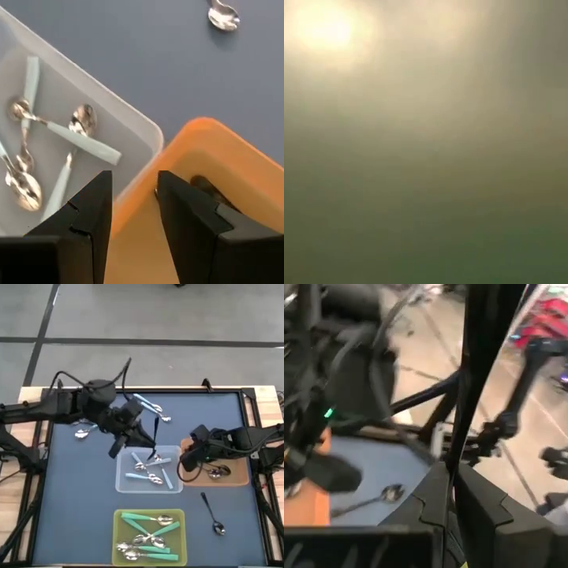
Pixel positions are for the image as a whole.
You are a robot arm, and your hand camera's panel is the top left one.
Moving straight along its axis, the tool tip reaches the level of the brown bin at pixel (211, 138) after 4 inches.
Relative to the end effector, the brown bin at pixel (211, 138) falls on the right.
